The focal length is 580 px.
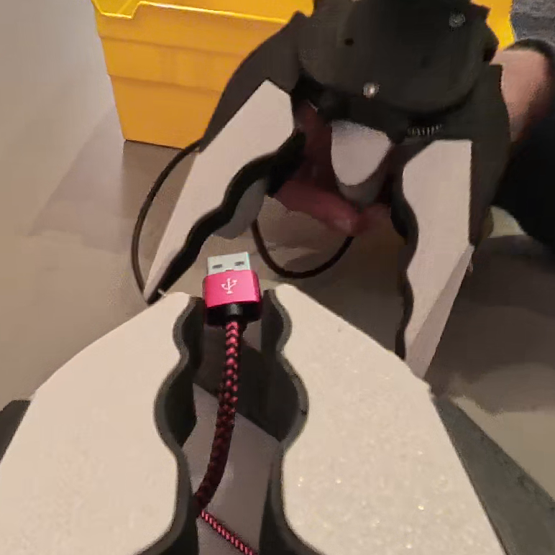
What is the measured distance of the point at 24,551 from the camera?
6.3cm

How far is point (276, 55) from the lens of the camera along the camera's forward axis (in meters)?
0.255

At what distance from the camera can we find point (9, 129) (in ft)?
1.444

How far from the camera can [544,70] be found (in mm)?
302

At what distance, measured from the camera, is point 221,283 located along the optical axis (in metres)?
0.143

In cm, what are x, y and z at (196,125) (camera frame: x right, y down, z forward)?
(-6.3, -10.4, 42.4)

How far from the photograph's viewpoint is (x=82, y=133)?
1.459 ft

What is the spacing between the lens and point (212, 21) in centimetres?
36.5

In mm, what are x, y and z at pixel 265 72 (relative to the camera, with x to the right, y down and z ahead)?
(-8, -82, 254)

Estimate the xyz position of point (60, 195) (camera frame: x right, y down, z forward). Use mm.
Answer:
(-151, -52, 388)

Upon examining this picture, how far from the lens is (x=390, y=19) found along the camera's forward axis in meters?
0.248

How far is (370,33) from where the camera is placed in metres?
0.247
